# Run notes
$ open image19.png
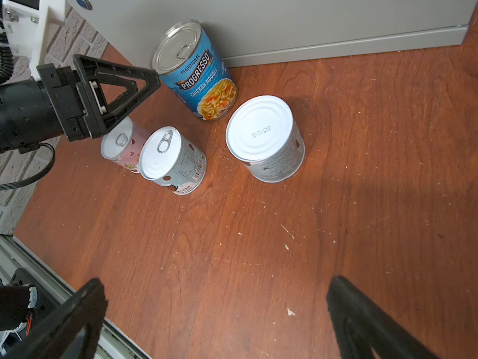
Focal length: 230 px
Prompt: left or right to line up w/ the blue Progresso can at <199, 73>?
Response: Left.

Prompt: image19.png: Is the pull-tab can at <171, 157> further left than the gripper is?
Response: Yes.

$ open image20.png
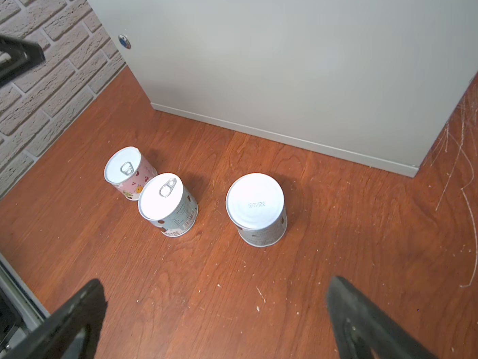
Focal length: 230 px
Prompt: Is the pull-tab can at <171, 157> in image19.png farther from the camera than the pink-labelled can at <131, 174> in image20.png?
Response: No.

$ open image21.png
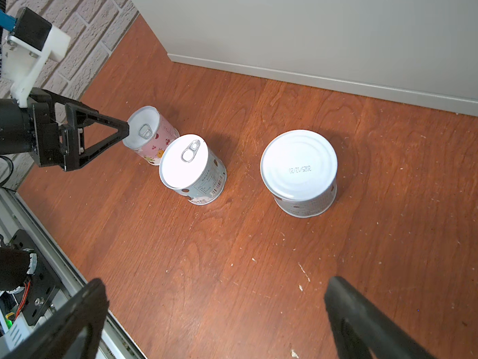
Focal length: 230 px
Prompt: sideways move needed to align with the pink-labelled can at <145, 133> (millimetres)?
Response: 105 millimeters left.

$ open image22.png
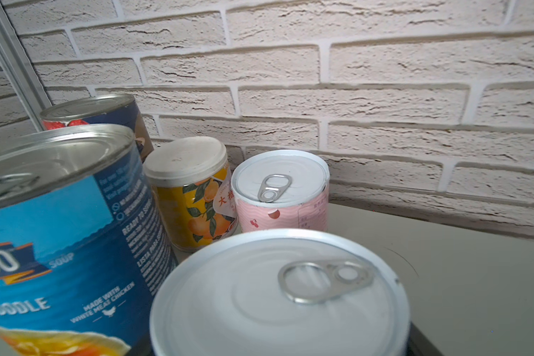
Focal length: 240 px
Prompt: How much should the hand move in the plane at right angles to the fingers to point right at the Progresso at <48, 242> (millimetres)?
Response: 88 millimeters left, then 24 millimeters up.

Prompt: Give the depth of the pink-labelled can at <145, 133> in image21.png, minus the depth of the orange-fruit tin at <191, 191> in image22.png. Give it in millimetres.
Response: 184 millimeters.

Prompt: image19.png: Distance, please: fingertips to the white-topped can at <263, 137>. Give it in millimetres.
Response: 171 millimeters.

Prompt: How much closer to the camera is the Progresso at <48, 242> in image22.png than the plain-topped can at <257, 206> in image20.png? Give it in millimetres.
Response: 201 millimeters.

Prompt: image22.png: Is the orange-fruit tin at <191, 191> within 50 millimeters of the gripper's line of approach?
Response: No.

